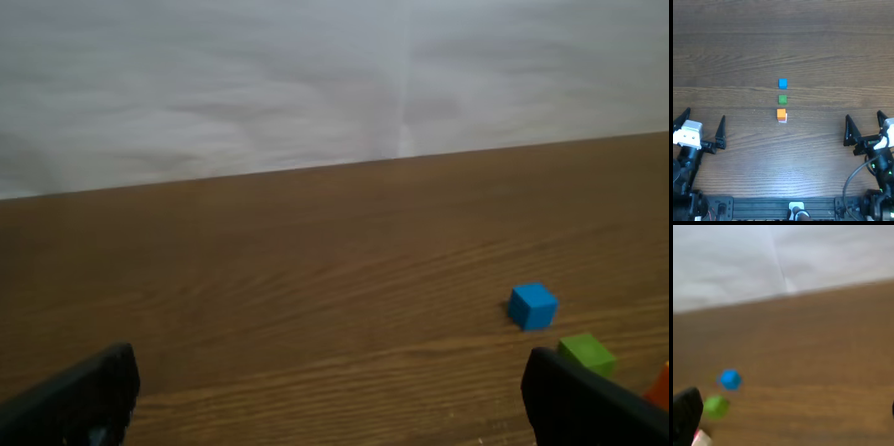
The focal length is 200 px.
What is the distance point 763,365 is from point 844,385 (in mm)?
177

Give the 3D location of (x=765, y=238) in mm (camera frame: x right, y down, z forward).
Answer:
(-51, -281, 590)

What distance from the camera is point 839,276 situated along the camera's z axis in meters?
0.60

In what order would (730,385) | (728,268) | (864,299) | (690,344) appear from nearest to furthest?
(730,385) < (864,299) < (690,344) < (728,268)

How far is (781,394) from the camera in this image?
0.34 m

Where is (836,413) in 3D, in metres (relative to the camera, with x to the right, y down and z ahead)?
(0.077, 0.113, 0.286)

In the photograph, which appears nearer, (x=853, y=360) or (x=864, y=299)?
(x=853, y=360)

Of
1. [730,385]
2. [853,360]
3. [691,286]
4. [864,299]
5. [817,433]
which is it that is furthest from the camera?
[691,286]

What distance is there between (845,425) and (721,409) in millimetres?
204

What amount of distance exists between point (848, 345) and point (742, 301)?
479 millimetres

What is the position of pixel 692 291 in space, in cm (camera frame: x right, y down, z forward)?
(-34.4, -16.6, 78.5)

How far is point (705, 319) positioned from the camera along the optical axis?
2.386ft

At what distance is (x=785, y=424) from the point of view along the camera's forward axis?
29.4cm

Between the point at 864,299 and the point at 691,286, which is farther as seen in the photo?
the point at 691,286

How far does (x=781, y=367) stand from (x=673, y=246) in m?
0.58

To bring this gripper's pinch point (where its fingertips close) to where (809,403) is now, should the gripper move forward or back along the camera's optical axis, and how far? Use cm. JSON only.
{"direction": "forward", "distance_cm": 21.4}

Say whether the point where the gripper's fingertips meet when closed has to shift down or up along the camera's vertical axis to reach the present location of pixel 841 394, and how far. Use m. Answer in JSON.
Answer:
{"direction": "down", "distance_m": 0.061}

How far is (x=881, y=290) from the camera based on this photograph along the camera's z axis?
0.54m

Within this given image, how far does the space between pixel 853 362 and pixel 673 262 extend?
0.70 m

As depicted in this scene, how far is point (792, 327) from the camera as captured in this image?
512 millimetres

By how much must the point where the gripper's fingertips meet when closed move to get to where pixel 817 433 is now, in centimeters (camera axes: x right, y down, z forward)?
(4.0, 10.1, 16.9)

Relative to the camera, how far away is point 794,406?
12.46 inches

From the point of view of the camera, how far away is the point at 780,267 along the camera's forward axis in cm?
63.3

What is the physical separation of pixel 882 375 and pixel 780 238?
0.47 meters

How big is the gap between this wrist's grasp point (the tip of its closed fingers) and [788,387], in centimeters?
26.2

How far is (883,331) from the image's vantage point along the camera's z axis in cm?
39.8

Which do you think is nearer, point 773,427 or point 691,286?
point 773,427
